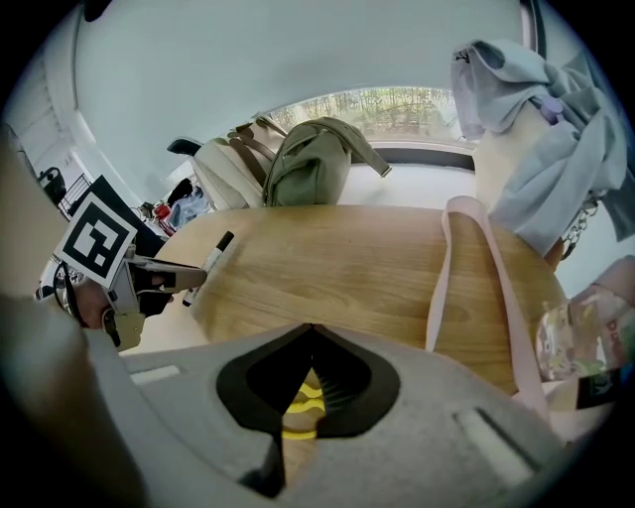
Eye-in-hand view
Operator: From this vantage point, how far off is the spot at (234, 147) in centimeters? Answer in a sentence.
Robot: The spot at (234, 147) sits 27 centimeters from the camera.
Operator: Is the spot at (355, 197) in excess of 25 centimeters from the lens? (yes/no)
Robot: yes
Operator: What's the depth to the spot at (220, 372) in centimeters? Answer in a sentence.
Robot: From the viewpoint of this photo, the spot at (220, 372) is 5 centimeters away.
